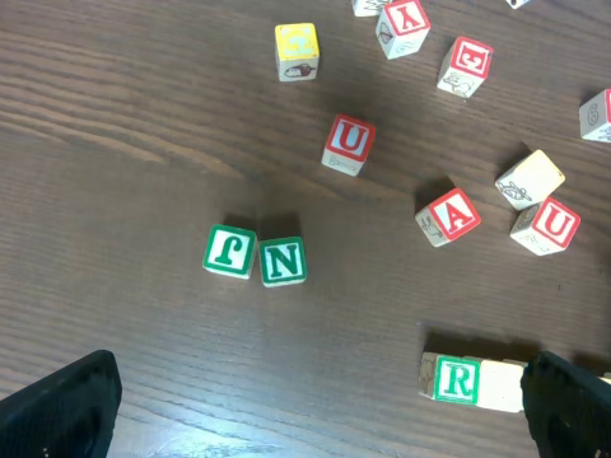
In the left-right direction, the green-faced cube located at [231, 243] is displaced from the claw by 5.6 cm to the left.
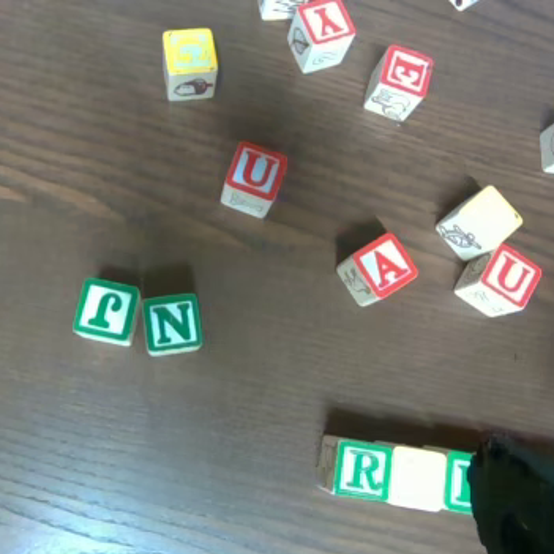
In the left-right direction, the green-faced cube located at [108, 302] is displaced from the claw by 5.6 cm to the left.
